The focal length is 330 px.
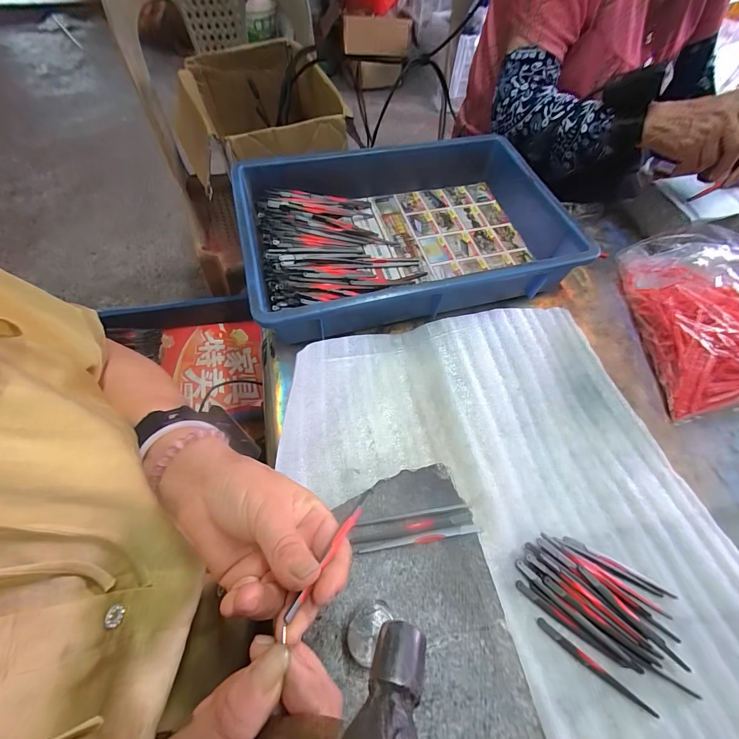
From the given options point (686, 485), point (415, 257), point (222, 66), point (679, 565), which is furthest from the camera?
point (222, 66)

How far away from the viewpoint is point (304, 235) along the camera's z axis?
0.453m

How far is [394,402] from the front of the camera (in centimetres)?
38.8

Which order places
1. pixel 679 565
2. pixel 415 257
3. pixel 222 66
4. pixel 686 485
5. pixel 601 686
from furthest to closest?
pixel 222 66, pixel 415 257, pixel 686 485, pixel 679 565, pixel 601 686

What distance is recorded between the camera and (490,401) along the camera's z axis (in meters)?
0.373

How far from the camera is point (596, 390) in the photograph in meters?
0.411

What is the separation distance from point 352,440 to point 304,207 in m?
0.349

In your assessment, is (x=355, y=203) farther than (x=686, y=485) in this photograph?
Yes

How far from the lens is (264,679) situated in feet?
0.470

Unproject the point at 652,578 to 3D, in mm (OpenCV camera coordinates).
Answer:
(271, 200, 317)

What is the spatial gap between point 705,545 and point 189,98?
1.049 meters

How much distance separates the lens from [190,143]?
72.1cm

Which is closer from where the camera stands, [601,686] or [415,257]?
[601,686]

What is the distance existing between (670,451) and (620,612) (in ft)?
0.644

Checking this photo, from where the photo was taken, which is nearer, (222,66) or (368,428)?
(368,428)

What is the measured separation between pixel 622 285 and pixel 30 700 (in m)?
0.709

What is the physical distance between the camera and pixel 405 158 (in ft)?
1.709

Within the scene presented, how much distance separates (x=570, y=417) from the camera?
389 millimetres

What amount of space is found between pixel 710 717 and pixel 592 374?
316mm

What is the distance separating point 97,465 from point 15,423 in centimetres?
4.4

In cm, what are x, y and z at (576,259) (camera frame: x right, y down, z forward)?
(25.7, -13.7, 41.1)

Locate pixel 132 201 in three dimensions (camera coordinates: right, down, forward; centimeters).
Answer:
(-99.5, -70.7, 139.3)

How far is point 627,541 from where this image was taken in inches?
13.08
